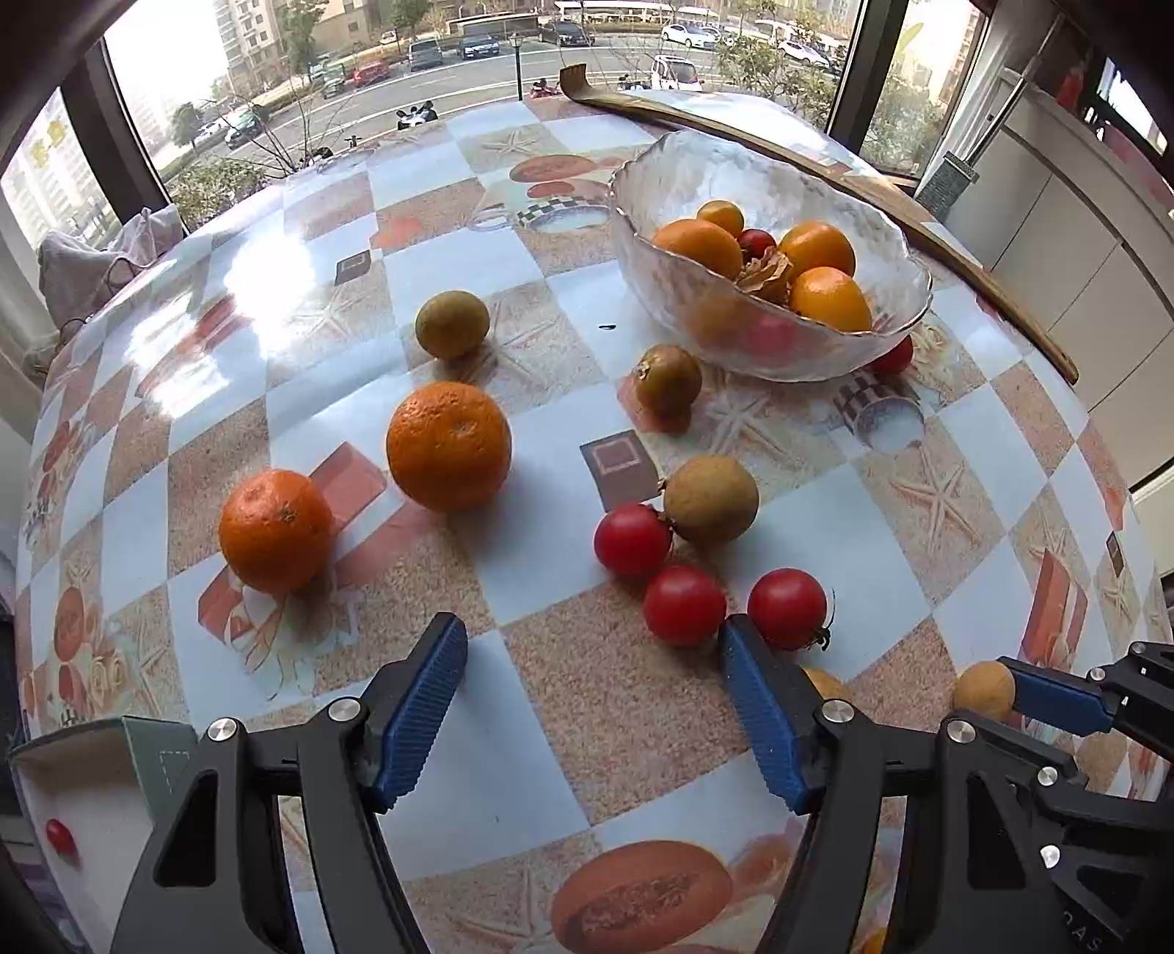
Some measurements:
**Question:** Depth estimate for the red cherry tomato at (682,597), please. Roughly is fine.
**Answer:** 11 centimetres

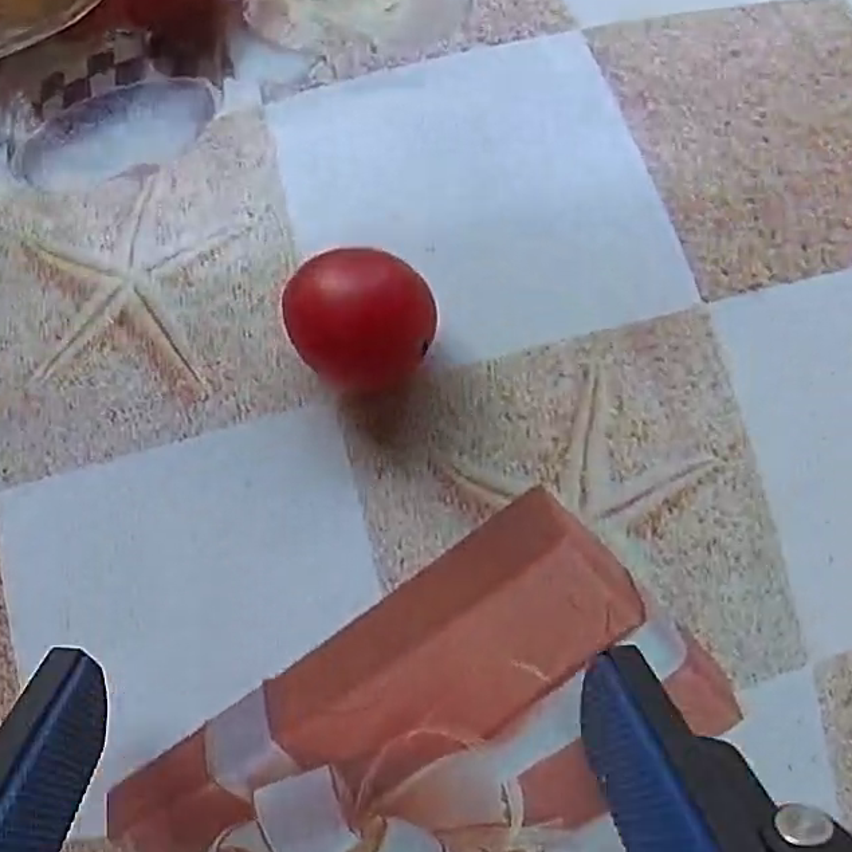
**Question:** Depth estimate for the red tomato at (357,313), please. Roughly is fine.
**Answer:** 12 centimetres

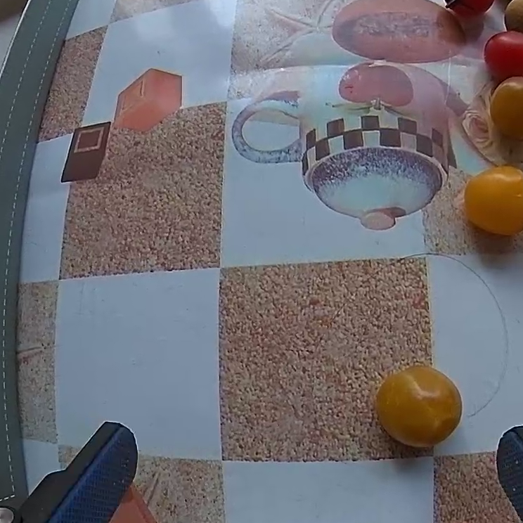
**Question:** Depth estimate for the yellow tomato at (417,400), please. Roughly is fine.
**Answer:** 11 centimetres

